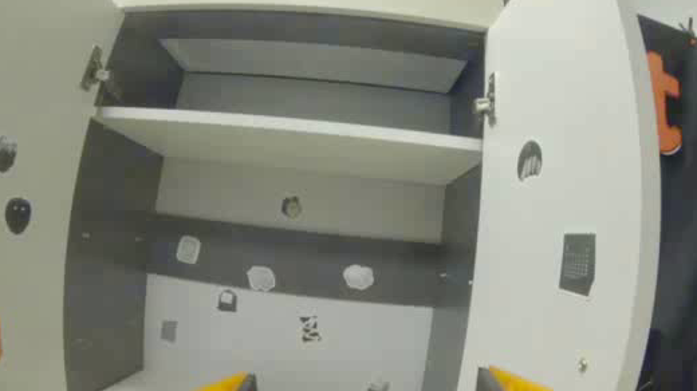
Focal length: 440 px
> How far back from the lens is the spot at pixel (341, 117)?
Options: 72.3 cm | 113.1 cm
72.3 cm
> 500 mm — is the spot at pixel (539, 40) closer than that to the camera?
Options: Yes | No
Yes
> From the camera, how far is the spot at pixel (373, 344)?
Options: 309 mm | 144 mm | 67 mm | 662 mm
662 mm
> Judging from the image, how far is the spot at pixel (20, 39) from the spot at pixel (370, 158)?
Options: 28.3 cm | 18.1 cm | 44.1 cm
44.1 cm
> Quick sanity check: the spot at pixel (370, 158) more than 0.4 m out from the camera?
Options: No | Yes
Yes
